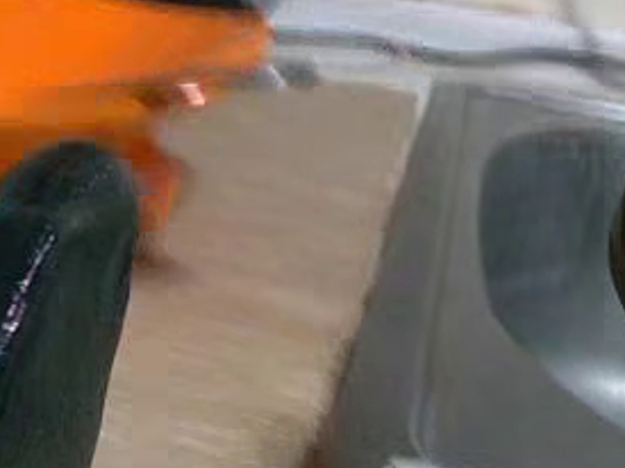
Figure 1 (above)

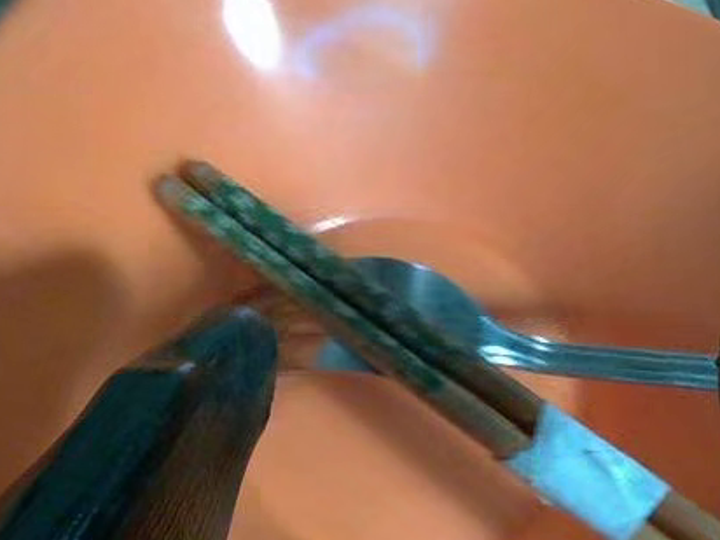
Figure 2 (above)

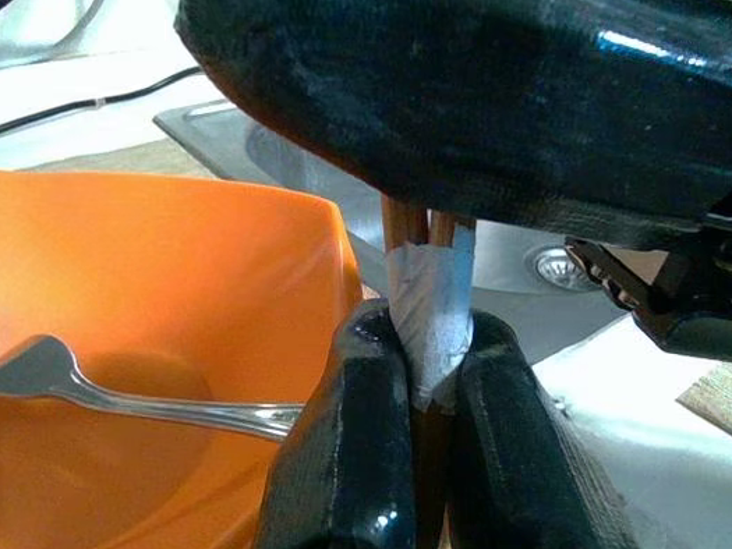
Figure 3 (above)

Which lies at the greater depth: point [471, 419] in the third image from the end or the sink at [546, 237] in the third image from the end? The sink at [546, 237] in the third image from the end.
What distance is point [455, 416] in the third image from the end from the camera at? Approximately 215 millimeters.
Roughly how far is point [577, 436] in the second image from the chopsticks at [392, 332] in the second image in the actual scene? Approximately 41 millimeters.
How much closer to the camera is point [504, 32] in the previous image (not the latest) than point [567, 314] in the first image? 374 millimeters.
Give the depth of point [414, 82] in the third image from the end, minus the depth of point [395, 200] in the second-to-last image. 353 millimeters.
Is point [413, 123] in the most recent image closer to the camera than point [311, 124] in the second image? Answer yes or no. Yes.
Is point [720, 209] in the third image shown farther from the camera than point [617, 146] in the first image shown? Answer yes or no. No.
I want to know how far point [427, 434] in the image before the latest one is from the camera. Approximately 163 millimeters.
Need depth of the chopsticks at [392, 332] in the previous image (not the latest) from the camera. Approximately 143 millimeters.
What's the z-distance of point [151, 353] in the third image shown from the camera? Approximately 222 millimeters.
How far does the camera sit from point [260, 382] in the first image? Approximately 221 millimeters.
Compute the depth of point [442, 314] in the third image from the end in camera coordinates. Approximately 265 millimeters.
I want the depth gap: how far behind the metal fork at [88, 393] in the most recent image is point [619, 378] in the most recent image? Approximately 39 millimeters.
